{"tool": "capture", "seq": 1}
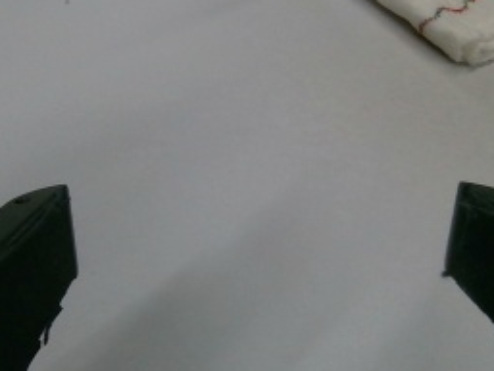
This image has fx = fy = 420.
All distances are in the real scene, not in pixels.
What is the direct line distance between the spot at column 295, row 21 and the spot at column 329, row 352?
192 mm.
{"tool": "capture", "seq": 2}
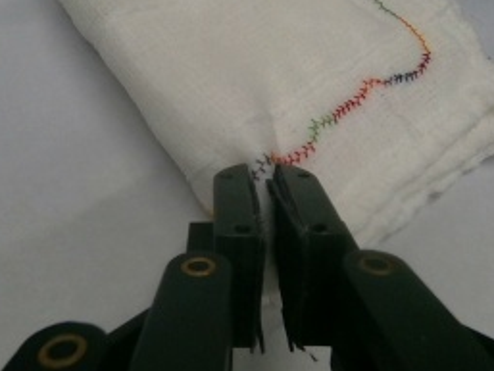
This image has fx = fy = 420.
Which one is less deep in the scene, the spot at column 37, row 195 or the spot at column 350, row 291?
The spot at column 350, row 291.
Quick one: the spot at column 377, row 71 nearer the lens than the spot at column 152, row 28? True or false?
False.
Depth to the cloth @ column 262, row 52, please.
129 mm.
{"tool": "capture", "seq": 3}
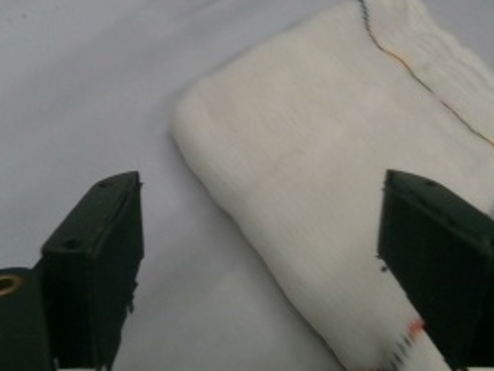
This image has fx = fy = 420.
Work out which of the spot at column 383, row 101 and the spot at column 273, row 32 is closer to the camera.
The spot at column 383, row 101.
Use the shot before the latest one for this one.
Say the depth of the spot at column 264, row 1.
138 mm.
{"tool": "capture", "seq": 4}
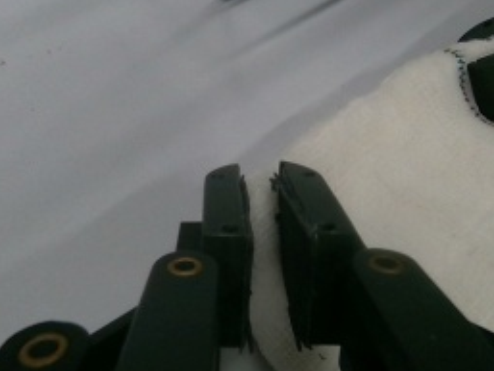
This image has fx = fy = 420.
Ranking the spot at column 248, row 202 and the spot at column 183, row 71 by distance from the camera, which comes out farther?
The spot at column 183, row 71.
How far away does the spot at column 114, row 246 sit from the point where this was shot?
108 mm.
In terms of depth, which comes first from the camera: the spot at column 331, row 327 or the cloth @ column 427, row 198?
The spot at column 331, row 327.
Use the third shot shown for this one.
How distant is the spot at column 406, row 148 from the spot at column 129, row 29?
127 mm.
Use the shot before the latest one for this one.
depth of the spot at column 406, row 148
161 mm.
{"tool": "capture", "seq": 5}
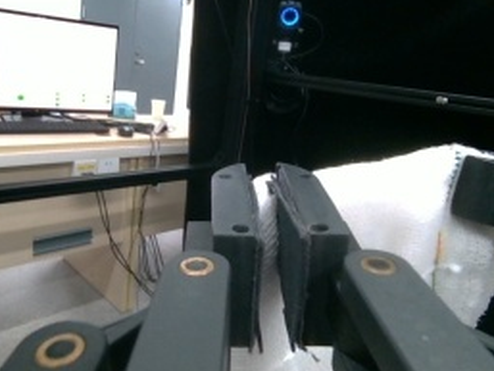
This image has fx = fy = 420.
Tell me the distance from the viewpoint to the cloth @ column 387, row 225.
158 mm.
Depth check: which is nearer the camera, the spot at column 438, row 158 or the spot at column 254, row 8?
The spot at column 438, row 158.
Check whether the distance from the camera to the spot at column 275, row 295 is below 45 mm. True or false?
False.
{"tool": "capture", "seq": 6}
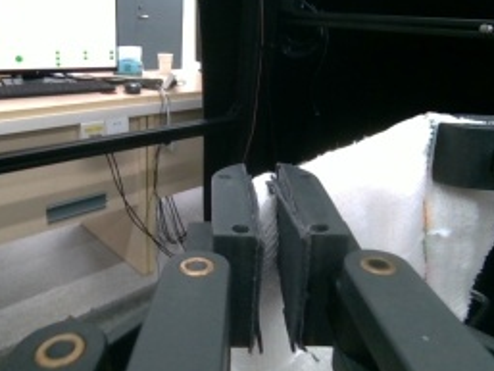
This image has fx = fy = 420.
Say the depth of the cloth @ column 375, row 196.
160 mm.
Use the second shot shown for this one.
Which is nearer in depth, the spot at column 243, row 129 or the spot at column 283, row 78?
The spot at column 243, row 129.
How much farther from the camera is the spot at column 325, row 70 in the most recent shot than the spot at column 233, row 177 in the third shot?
1158 mm.
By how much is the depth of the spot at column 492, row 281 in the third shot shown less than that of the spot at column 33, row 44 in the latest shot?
1337 mm.
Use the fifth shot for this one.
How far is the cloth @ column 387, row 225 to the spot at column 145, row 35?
4861 mm.
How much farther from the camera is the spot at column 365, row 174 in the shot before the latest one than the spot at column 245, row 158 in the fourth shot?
26 mm.
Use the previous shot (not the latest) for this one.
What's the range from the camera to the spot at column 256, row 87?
1390 mm.
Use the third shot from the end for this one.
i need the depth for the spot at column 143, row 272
106 mm.
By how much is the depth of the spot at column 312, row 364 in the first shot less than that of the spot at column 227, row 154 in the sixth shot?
1262 mm.
